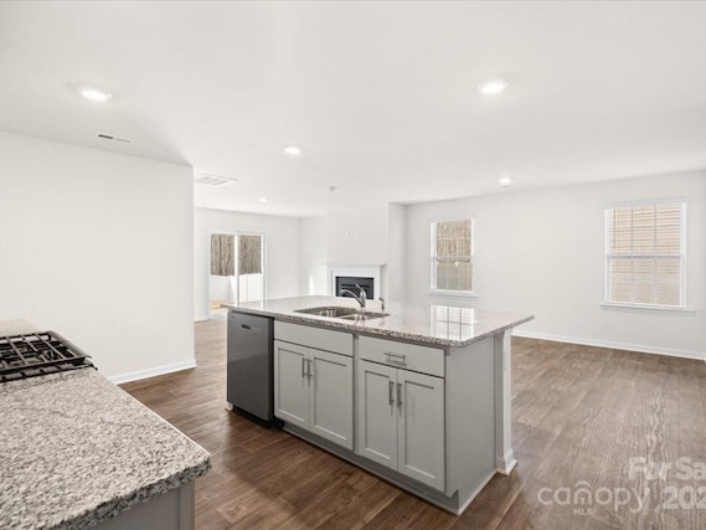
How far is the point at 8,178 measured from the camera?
331 centimetres

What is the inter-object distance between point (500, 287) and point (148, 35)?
235 inches

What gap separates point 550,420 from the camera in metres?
3.03

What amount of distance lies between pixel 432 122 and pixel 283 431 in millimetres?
2701

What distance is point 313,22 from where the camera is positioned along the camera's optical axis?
180cm

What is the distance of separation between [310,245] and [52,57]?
773cm

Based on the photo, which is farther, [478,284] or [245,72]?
[478,284]

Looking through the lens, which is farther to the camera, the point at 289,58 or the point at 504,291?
the point at 504,291

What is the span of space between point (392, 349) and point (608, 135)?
2941 millimetres

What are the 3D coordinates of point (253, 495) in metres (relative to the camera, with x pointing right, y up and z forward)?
(-0.55, -1.28, 2.10)

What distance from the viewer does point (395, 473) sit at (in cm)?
218

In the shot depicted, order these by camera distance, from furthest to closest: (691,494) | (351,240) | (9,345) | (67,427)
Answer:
(351,240)
(691,494)
(9,345)
(67,427)

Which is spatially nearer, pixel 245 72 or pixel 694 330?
pixel 245 72

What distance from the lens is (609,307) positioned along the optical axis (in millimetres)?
5353

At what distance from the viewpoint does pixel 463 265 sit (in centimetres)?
695

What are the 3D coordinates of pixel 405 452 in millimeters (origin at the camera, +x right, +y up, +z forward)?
(288, -1027, 2065)

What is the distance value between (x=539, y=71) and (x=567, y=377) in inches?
128

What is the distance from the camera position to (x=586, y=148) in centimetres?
375

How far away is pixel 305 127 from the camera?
126 inches

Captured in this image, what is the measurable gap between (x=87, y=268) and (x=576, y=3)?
4.32m

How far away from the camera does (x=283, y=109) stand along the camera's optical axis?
2831 millimetres

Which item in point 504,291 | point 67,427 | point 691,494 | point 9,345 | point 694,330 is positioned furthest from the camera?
point 504,291

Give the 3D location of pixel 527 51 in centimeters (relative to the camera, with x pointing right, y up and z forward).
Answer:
(94, 115, 201)
